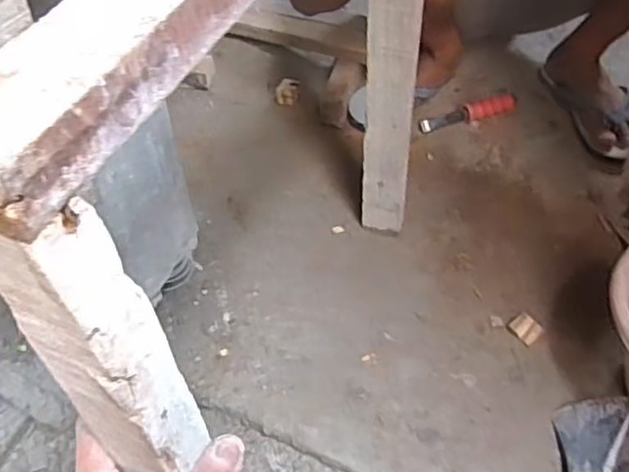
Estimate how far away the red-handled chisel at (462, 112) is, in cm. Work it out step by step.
Opposite edges: (418, 129), (516, 99)
True size: about 17.7 cm
Apparent size = sqrt((516 - 418)^2 + (129 - 99)^2) = 102 px
Focal length: about 630 px
Distance from the camera = focal length * true size / apparent size = 630 * 17.7 / 102 = 109.3 cm
